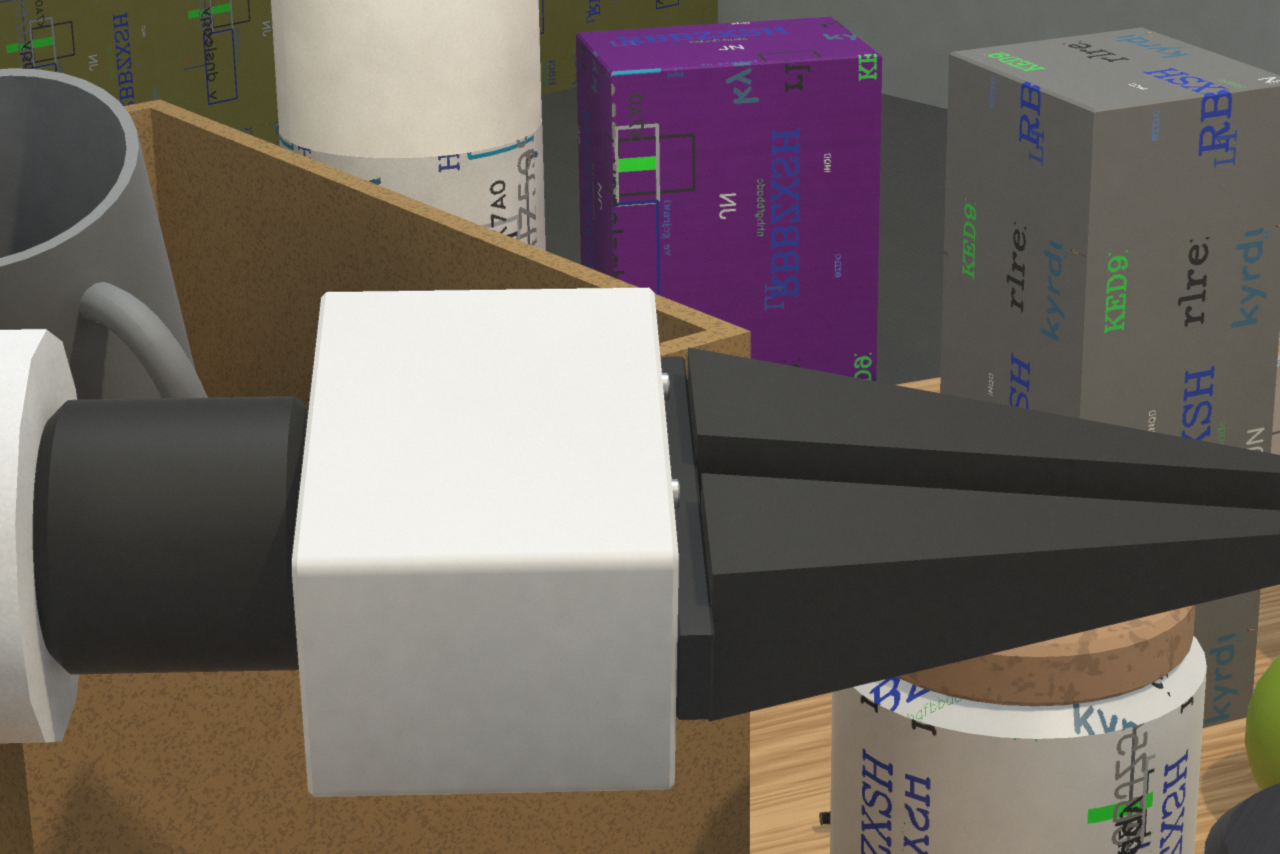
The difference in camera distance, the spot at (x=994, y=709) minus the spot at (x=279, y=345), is -25.7 centimetres.
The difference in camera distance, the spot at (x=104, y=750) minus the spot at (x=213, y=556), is 13.8 centimetres.
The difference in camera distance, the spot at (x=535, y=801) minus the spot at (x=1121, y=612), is 20.4 centimetres.
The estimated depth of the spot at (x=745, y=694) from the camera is 46.3 centimetres.
